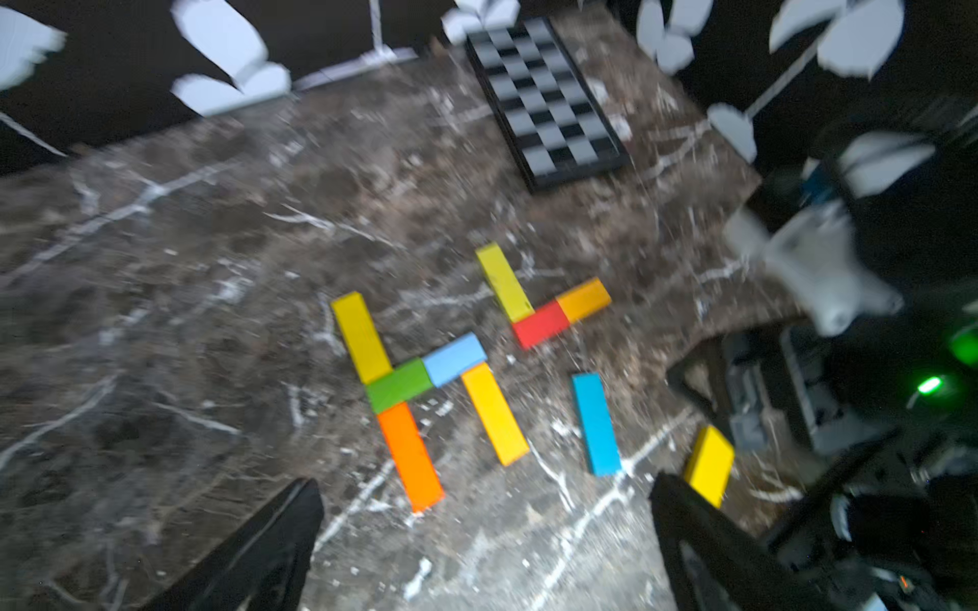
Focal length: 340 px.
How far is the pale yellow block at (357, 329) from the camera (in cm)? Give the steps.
Actual span ~ 9.2 cm
Edges: (343, 295), (378, 378)
Span in the image = sqrt((378 - 343)**2 + (378 - 295)**2) = 90 px
Distance = focal length * actual span / span in the image = 340 * 9.2 / 90 = 34.8 cm
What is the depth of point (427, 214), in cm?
43.2
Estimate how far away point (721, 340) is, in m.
0.20
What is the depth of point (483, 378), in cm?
35.0
